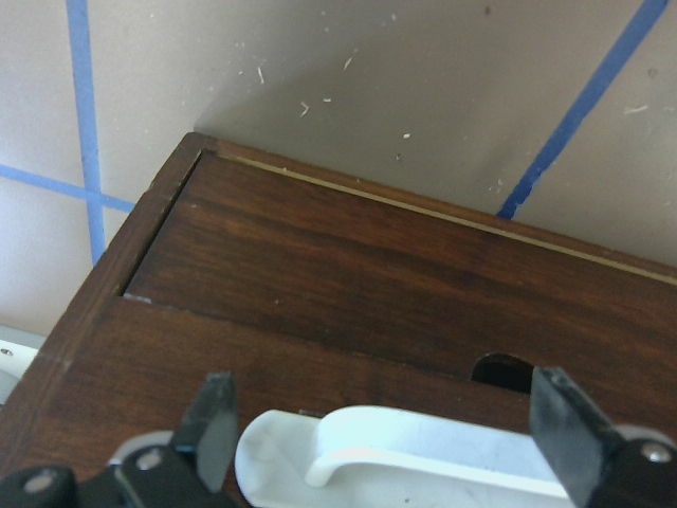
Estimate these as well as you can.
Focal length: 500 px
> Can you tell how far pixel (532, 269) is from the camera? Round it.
That's 0.26 m.
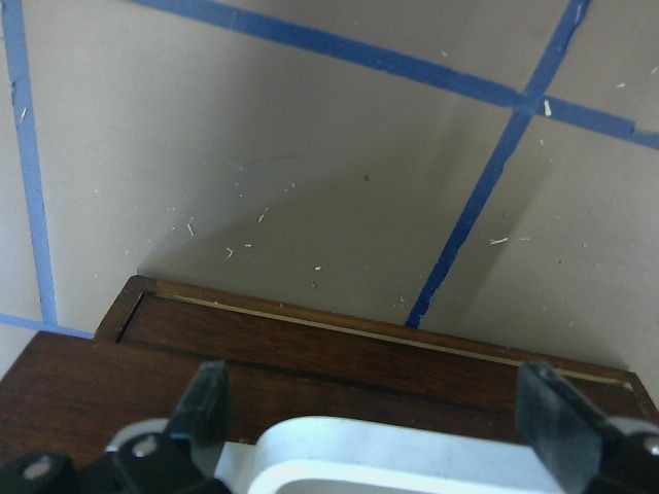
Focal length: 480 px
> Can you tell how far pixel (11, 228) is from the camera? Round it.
That's 0.29 m.
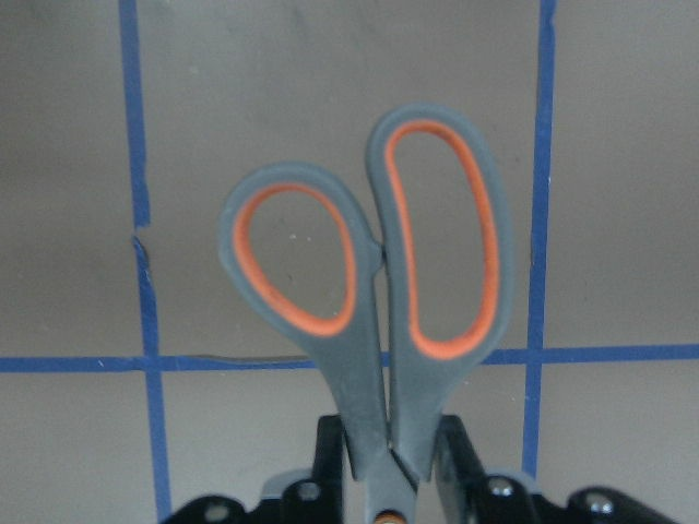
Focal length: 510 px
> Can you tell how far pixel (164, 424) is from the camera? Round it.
That's 0.32 m.
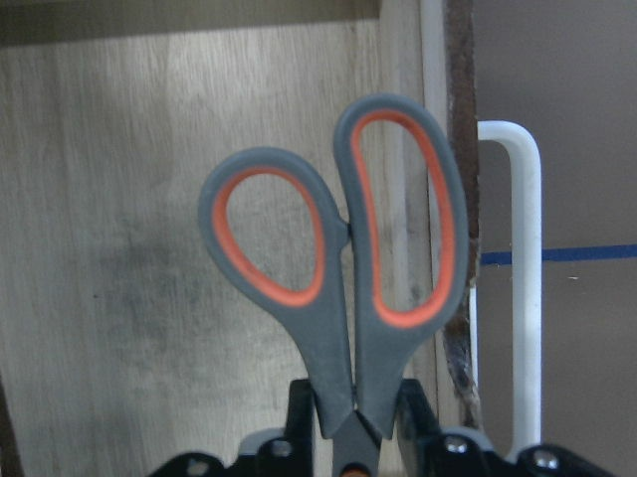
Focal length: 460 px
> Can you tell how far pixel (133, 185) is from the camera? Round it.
That's 0.22 m.
